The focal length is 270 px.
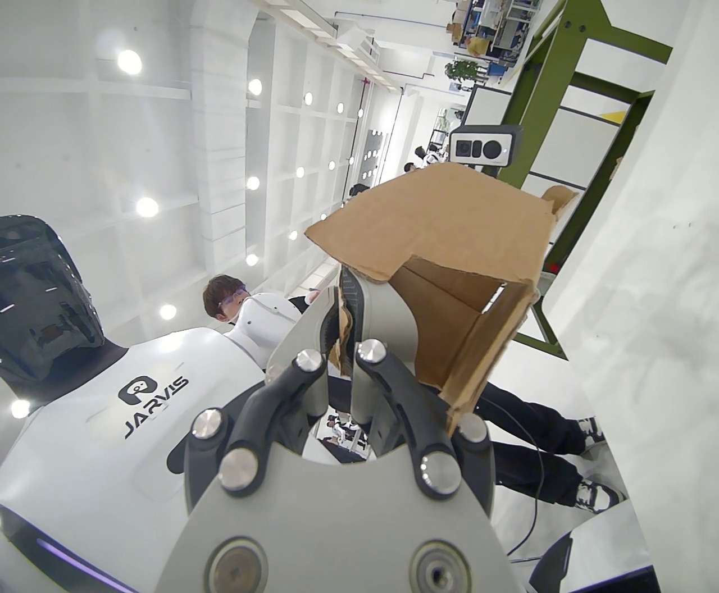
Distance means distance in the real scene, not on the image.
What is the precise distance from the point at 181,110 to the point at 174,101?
0.148m

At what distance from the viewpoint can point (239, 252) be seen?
559.1 cm

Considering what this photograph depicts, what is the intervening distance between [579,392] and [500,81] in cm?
652.7

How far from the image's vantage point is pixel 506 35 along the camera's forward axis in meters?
4.550

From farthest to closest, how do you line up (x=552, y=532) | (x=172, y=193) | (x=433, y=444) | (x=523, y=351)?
(x=172, y=193) → (x=523, y=351) → (x=552, y=532) → (x=433, y=444)

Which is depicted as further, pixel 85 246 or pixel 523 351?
pixel 85 246

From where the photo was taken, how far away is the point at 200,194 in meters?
4.738

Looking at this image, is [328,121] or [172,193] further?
[328,121]

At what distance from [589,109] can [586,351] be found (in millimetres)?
2031

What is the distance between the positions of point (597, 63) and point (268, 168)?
17.564ft

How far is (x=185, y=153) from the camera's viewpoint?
4.322m

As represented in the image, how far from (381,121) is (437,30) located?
2.171 metres

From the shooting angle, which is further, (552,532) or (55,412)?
(552,532)

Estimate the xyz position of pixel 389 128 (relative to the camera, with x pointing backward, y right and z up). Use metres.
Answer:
(-6.742, 1.147, 4.042)

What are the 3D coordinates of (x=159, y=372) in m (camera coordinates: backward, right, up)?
(-0.291, -0.202, -0.094)

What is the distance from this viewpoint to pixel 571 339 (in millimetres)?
436

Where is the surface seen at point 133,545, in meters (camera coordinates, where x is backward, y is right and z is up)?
(-0.201, -0.173, -0.214)

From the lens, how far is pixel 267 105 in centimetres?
523.5

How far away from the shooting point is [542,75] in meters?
0.452

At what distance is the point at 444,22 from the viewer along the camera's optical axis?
4.914 meters

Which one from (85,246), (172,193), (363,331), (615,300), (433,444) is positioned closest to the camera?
(433,444)

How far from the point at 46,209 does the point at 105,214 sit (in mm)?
644

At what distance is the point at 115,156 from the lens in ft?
11.397
